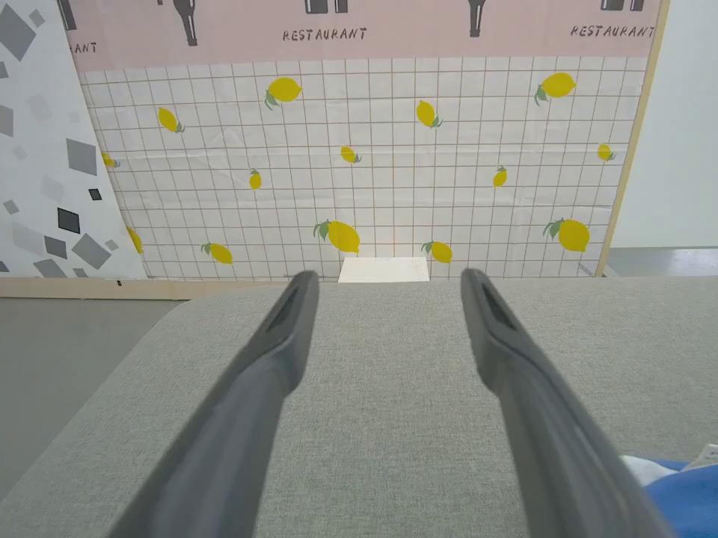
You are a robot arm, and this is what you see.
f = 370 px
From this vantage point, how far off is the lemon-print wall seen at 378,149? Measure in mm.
847 mm
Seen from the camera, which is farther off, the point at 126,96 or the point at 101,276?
the point at 101,276
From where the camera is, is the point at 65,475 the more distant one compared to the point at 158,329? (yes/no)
no
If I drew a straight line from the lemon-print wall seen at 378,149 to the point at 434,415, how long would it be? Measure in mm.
693 mm
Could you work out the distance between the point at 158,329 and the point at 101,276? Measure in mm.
844 mm
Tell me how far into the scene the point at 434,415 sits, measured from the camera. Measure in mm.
274 mm
